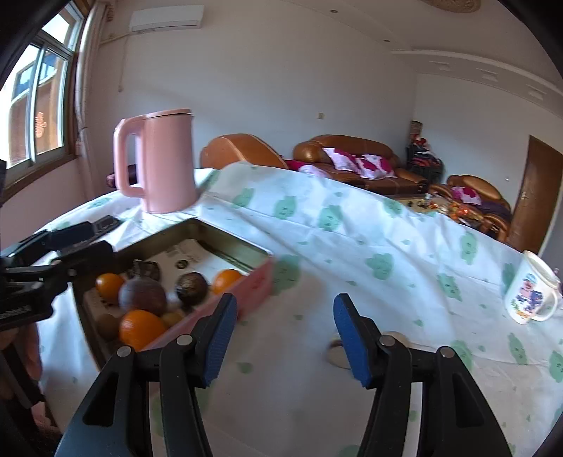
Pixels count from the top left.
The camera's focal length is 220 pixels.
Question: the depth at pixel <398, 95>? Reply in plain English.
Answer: The z-distance from the camera to pixel <398, 95> is 2.994 metres.

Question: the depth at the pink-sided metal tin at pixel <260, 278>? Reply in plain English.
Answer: The z-distance from the camera to the pink-sided metal tin at pixel <260, 278> is 0.210 metres.

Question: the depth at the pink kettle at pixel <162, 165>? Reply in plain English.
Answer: The z-distance from the camera to the pink kettle at pixel <162, 165> is 0.363 metres.

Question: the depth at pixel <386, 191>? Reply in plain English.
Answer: The z-distance from the camera to pixel <386, 191> is 2.425 metres.

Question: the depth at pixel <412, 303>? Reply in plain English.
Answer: The z-distance from the camera to pixel <412, 303> is 0.232 metres.

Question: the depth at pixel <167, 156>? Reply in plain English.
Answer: The z-distance from the camera to pixel <167, 156> is 0.361 metres.

